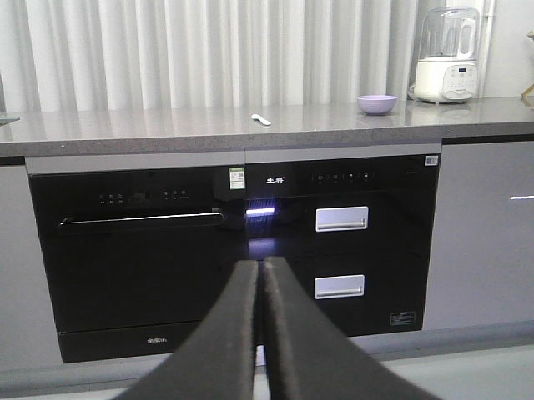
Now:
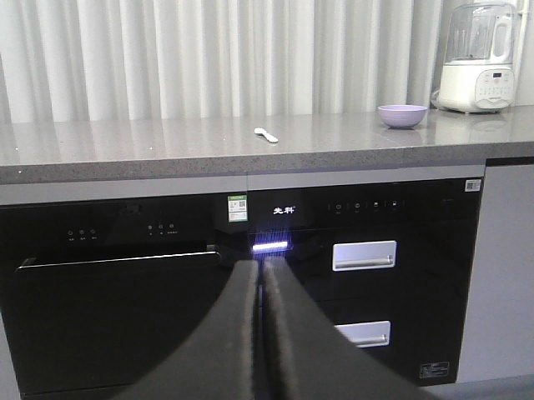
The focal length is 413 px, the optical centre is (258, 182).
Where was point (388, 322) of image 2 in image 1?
[362, 276]
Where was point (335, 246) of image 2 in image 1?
[317, 210]
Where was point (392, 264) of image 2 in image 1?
[365, 226]
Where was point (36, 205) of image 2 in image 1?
[75, 173]
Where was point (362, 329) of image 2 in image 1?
[340, 281]
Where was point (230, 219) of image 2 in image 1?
[231, 187]
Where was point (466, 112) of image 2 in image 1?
[437, 102]
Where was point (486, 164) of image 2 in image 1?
[442, 143]
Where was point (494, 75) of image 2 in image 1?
[459, 70]
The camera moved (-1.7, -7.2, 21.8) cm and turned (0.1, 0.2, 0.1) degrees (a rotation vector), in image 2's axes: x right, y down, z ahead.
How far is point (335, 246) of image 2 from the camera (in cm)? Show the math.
Match in image 1: (317, 210)
Lens distortion: small
Without the rotation = (317, 210) rotated by (-0.1, -0.2, -0.1) degrees = (316, 211)
Shift in y = 211 - 246 = -35 px
Pixels from centre = 211 - 182 = 29 px
Depth = (focal length · move down - pixels from centre · move ahead) / shift = (413 · (-7.2) - 29 · 21.8) / (-35) = (-2973.6 - 632.2) / (-35) = -3605.8 / (-35) = 103.0 cm
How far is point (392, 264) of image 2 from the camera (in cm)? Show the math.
Match in image 1: (365, 226)
Lens distortion: small
Without the rotation = (365, 226) rotated by (-0.1, -0.2, -0.1) degrees = (364, 227)
Shift in y = 227 - 264 = -37 px
Pixels from centre = 227 - 182 = 45 px
Depth = (focal length · move down - pixels from centre · move ahead) / shift = (413 · (-7.2) - 45 · 21.8) / (-37) = (-2973.6 - 981) / (-37) = -3954.6 / (-37) = 106.9 cm
